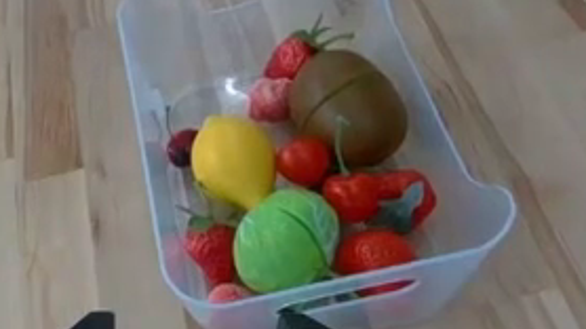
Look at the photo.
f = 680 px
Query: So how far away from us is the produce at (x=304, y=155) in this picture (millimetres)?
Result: 345 mm
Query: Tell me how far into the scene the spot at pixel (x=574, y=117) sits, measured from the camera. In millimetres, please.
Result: 397 mm
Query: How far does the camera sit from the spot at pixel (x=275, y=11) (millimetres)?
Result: 416 mm
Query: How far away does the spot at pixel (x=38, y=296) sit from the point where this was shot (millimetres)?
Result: 346 mm
